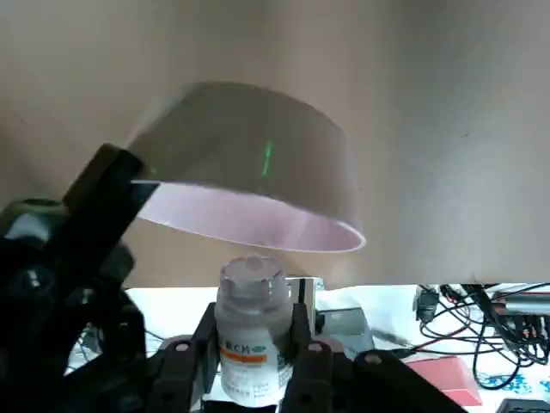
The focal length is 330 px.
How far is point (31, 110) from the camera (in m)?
0.43
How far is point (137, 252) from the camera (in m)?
0.62
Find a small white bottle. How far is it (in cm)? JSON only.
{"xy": [253, 305], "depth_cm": 12.1}
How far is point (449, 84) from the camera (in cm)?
35.1
